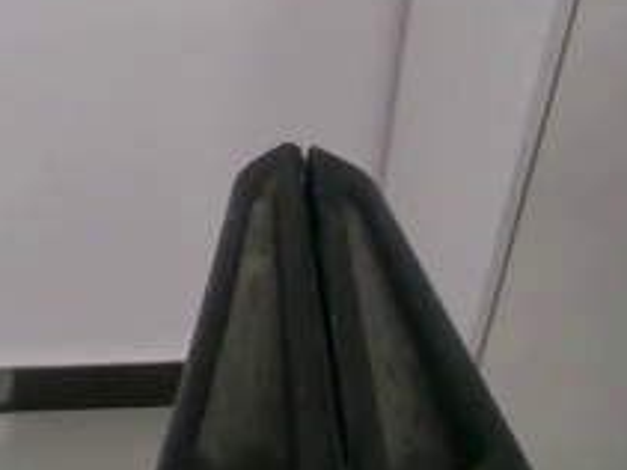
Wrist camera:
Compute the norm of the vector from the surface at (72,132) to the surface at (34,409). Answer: 30.7 centimetres
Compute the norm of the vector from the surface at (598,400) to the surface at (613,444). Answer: 5.8 centimetres
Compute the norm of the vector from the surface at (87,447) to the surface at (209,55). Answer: 39.1 centimetres
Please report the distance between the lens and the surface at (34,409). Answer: 89.1 centimetres
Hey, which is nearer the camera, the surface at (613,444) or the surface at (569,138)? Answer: the surface at (569,138)
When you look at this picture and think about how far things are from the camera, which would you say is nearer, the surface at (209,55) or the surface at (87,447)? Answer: the surface at (209,55)
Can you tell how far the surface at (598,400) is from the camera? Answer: 64.3 centimetres
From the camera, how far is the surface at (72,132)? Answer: 71.6 centimetres
